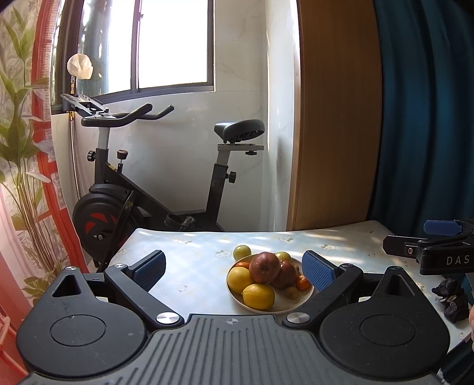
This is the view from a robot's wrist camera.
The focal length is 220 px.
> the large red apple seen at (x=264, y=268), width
Approximately 6.0 cm
